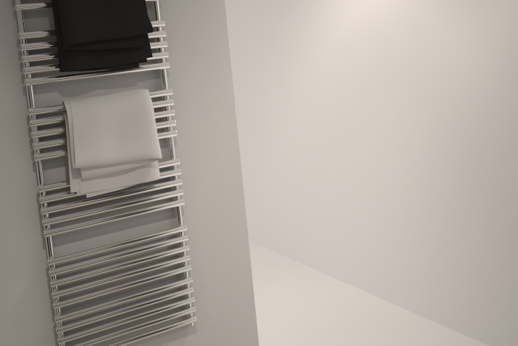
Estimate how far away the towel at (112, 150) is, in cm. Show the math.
Edges: (104, 94), (118, 190)
Actual size ≈ 30.4 cm
Apparent size = sqrt((118 - 104)^2 + (190 - 94)^2) = 97 px
Focal length ≈ 640 px
Depth = focal length * actual size / apparent size = 640 * 30.4 / 97 = 200.6 cm
